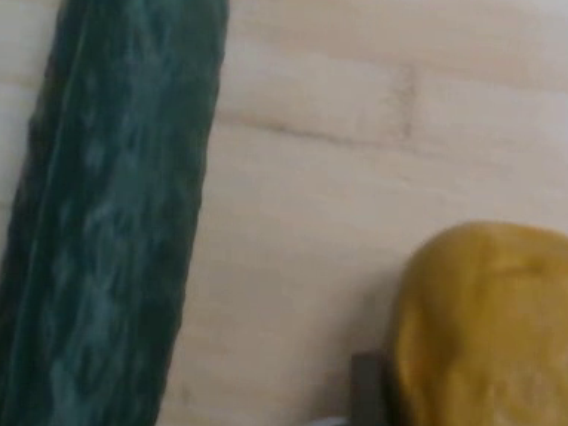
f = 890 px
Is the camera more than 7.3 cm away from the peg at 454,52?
Not in frame
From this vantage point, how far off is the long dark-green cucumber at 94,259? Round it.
17 cm
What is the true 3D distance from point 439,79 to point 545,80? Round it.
3 cm
